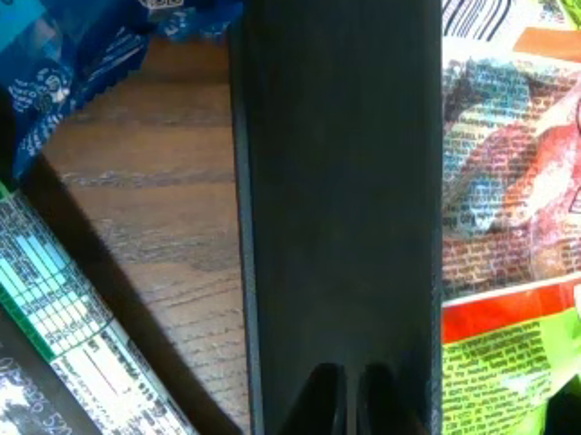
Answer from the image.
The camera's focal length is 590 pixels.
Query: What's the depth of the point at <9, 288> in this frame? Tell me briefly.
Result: Seen from the camera, the point at <9, 288> lies at a depth of 11.7 cm.
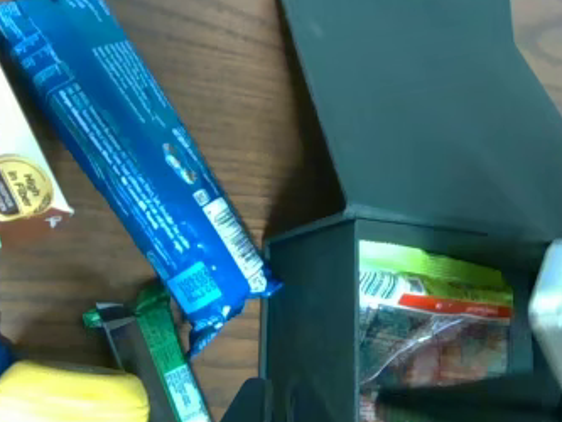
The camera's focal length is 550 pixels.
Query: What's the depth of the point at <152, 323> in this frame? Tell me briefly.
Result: Seen from the camera, the point at <152, 323> lies at a depth of 24.0 cm.
